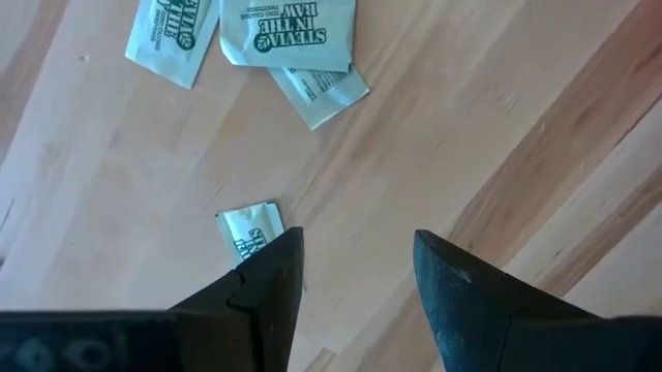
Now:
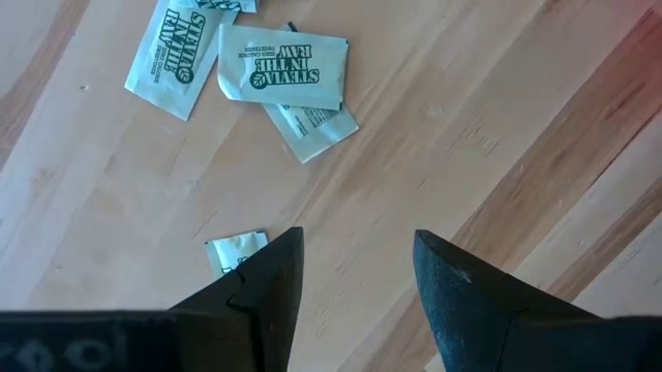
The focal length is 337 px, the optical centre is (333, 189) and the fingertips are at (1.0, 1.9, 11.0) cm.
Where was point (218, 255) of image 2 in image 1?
[229, 227]
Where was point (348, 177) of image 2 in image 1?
[359, 142]
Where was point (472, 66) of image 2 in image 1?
[489, 18]
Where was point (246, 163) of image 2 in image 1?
[254, 132]
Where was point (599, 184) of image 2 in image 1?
[627, 141]
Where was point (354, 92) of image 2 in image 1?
[363, 52]
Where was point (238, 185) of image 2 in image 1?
[246, 155]
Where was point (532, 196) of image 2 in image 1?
[554, 156]
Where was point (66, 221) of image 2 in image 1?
[76, 198]
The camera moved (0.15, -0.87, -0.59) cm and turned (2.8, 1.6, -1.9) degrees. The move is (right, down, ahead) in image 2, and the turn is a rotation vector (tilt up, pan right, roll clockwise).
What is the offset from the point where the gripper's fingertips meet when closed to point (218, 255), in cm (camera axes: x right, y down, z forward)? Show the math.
Same point in image 1: (229, 227)
Lens distortion: small
Without the rotation = (229, 227) rotated by (-2.8, -1.6, 1.9) degrees = (216, 241)
Parallax in y = 241 − 255 = -14 px
Pixels from centre = 241 − 189 = 52 px
Depth = (focal length × move down − pixels from centre × move ahead) / parallax = (337 × (-0.87) − 52 × (-0.59)) / (-14) = (-293.19 − (-30.68)) / (-14) = -262.51 / (-14) = 18.8 cm
Right of the camera = (x − centre x) × depth / focal length = (218 − 333) × 18.8 / 337 = -6.4 cm
Down from the camera = (y − centre y) × depth / focal length = (255 − 189) × 18.8 / 337 = 3.7 cm
From the fingertips = (right, down, depth) − fingertips = (-6.4, 3.7, 18.8) − (1.0, 1.9, 11.0) = (-7.4, 1.8, 7.8) cm
Between the fingers? no
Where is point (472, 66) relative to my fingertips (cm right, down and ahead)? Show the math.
Same point in image 1: (489, 18)
Lens distortion: small
Without the rotation = (489, 18) rotated by (-2.8, -1.6, 1.9) degrees = (479, 45)
Parallax in y = 45 − 66 = -21 px
Pixels from centre = 45 − 189 = -144 px
Depth = (focal length × move down − pixels from centre × move ahead) / parallax = (337 × (-0.87) − (-144) × (-0.59)) / (-21) = (-293.19 − 84.96) / (-21) = -378.15 / (-21) = 18.0 cm
Right of the camera = (x − centre x) × depth / focal length = (472 − 333) × 18.0 / 337 = 7.4 cm
Down from the camera = (y − centre y) × depth / focal length = (66 − 189) × 18.0 / 337 = -6.6 cm
From the fingertips = (right, down, depth) − fingertips = (7.4, -6.6, 18.0) − (1.0, 1.9, 11.0) = (6.4, -8.5, 7.0) cm
Between the fingers? no
